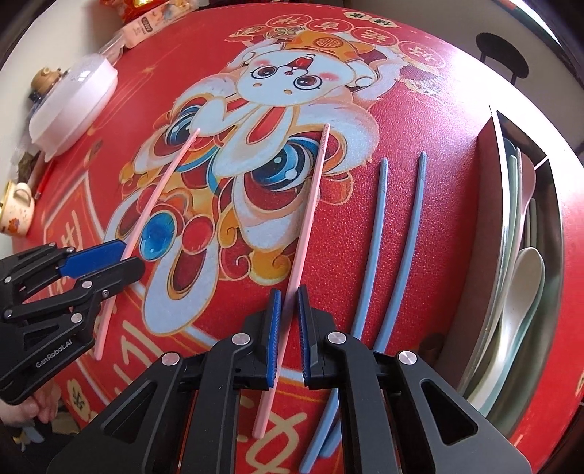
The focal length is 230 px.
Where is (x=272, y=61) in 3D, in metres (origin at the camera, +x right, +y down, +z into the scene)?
(-0.017, -0.206, 0.195)

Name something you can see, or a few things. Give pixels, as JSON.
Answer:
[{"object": "utensil tray", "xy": [489, 153]}, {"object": "white lidded dish", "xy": [73, 106]}, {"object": "cream mug", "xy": [16, 211]}, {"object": "small brown teapot", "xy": [45, 78]}]

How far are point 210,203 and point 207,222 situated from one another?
0.55 inches

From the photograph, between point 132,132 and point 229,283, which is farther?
point 132,132

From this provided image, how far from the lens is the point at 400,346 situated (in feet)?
0.372

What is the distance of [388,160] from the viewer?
0.479 feet

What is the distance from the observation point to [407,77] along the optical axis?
171 millimetres

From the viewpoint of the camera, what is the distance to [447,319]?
4.45 inches

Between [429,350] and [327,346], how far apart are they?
0.088 meters

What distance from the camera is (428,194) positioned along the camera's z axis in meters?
0.136

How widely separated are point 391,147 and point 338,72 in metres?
0.110

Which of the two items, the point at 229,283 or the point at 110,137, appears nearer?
the point at 229,283

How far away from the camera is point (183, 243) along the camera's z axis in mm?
147

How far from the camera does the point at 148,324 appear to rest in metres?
0.134

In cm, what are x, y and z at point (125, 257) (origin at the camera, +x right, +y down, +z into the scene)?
(-13.0, 1.2, 14.7)

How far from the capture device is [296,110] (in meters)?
0.168

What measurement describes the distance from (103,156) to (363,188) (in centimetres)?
29.2
